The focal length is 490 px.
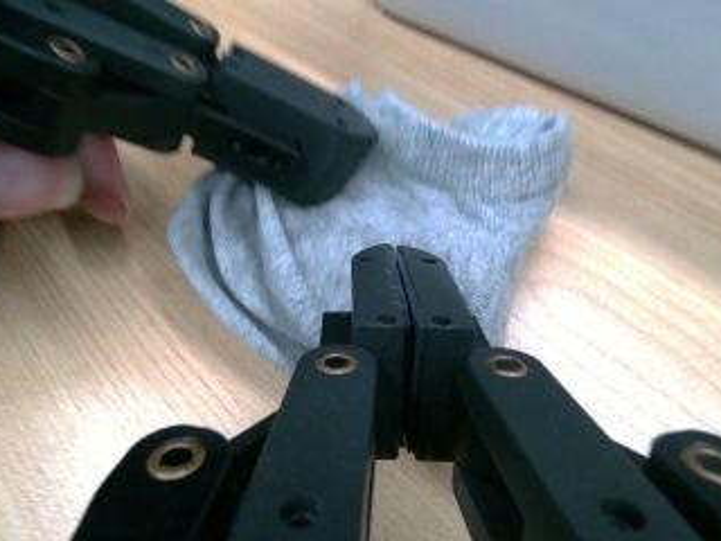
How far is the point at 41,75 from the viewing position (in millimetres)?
77

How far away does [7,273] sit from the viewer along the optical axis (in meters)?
0.144

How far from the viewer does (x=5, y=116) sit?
0.081 m

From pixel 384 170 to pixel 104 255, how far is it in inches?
3.59

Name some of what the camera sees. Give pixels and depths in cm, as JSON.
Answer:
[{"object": "sock", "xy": [440, 179], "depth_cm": 10.5}]

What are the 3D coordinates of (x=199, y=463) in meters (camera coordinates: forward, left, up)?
(0.055, 0.018, -0.022)

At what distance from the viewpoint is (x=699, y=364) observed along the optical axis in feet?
0.377

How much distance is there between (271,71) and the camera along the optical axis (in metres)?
0.112

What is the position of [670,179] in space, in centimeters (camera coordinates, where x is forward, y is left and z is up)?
(14.6, -9.2, 2.7)

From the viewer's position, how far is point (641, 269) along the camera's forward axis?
0.130 meters

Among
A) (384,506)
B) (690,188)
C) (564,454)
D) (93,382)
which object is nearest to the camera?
(564,454)

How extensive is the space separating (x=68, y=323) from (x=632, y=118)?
0.602 ft

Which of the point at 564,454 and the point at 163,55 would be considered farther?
the point at 163,55

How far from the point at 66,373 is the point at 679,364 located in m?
0.151

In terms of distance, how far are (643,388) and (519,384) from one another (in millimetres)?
66

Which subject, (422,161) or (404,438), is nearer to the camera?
(404,438)

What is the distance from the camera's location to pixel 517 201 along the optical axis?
0.338 ft

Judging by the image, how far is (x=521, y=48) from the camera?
168 millimetres
